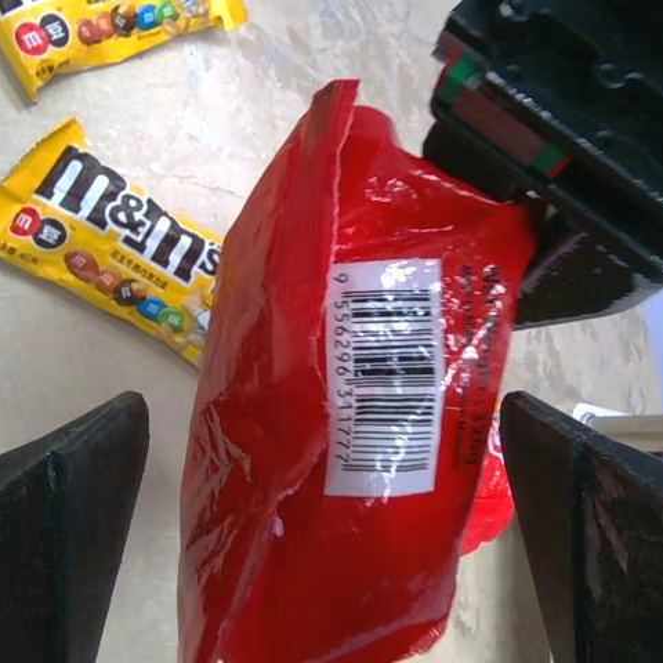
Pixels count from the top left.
<question>I want to add a text label beside the yellow packet at x=68, y=221 on its side away from the gripper. Should it go to the right or left of the yellow packet at x=68, y=221?</question>
<answer>left</answer>
<question>Were the yellow packet at x=68, y=221 moved across to the gripper's other side, would it appear left of the gripper in the image?</question>
<answer>no</answer>
